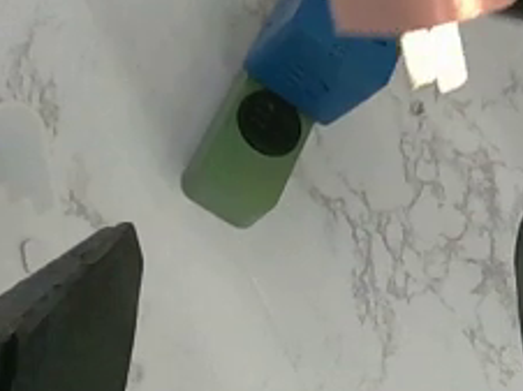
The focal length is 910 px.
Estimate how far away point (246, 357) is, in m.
0.460
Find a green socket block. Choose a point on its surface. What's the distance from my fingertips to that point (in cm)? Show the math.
Where the fingertips would meet: at (324, 246), depth ≈ 14.9 cm
Green socket block: at (237, 174), depth ≈ 46.2 cm
Ahead = object depth - fingertip depth = 46.2 - 14.9 = 31.3 cm
Right of the fingertips ≈ -4.8 cm
Down from the fingertips ≈ 0.2 cm
Distance = sqrt(ahead^2 + right^2 + down^2) = sqrt(31.3^2 + (-4.8)^2 + 0.2^2) = 31.7 cm
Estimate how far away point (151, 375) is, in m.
0.433
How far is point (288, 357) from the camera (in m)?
0.471
